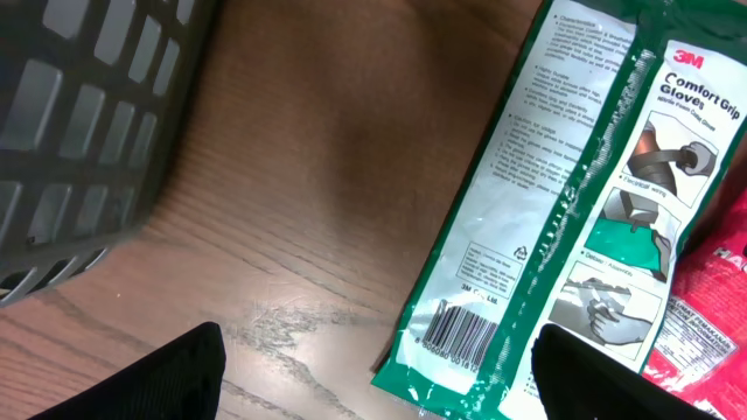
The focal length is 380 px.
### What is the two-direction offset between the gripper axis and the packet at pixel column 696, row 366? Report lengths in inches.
Move the gripper 7.0 in to the right and 3.8 in down.

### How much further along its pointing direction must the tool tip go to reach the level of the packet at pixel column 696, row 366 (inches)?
The packet at pixel column 696, row 366 is 3.0 in ahead.

